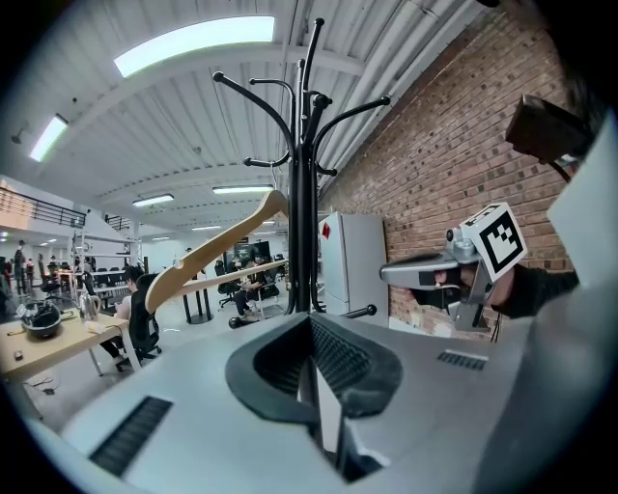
> how far apart the surface at (329, 294) and the rack seen at (304, 193)
Roughly is fine. If something is missing from the image, reply not visible.
1.5m
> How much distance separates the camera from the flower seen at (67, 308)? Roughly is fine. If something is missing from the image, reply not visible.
not visible
